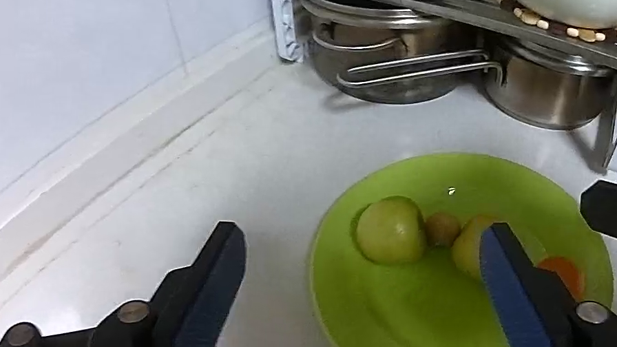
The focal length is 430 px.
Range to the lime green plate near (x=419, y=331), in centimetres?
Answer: 25 cm
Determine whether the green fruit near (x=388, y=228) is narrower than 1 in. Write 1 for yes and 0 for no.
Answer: 0
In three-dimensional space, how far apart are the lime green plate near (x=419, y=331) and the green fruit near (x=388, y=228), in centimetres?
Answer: 7 cm
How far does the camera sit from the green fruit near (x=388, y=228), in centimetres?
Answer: 27 cm
